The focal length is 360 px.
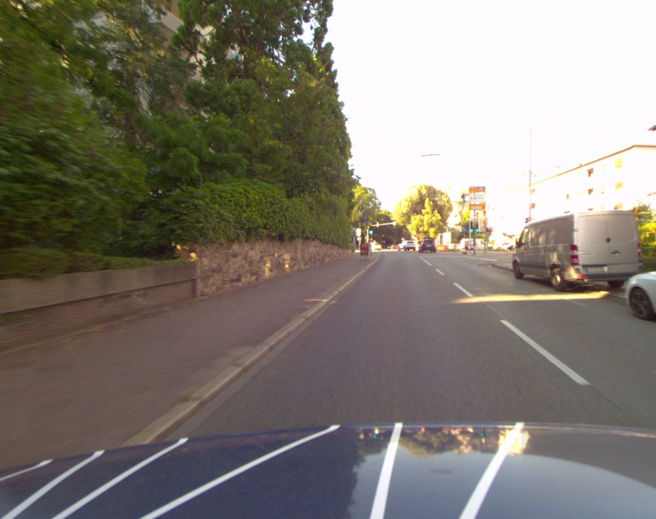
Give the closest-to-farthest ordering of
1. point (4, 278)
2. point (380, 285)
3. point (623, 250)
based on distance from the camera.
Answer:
point (4, 278)
point (623, 250)
point (380, 285)

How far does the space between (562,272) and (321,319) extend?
22.7 feet

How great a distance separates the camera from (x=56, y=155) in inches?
210

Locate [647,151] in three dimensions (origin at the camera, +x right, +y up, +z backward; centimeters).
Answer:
(3663, 1236, -3417)

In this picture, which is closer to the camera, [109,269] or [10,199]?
[10,199]

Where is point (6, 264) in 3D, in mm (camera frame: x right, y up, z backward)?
(-3955, -47, -5502)

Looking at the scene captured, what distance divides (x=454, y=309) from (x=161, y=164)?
1122cm

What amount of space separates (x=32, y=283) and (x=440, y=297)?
8127 mm

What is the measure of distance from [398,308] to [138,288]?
527 cm

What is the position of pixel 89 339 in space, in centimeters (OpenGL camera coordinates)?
(-362, -123, -660)

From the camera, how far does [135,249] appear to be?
10.6m

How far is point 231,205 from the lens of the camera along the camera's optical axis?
35.0ft

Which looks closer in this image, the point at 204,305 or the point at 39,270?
the point at 39,270

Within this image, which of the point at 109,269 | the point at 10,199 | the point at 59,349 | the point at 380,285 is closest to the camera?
the point at 10,199

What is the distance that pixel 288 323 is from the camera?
7.54m

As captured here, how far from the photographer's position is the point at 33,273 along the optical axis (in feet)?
18.2

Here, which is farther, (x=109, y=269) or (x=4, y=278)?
(x=109, y=269)

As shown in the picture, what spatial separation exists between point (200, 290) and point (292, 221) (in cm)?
631

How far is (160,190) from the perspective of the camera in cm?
1302

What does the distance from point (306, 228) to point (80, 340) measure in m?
11.8

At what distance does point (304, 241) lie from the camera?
60.7 feet

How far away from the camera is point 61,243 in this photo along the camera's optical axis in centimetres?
648

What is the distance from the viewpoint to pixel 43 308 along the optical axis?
5.84 metres
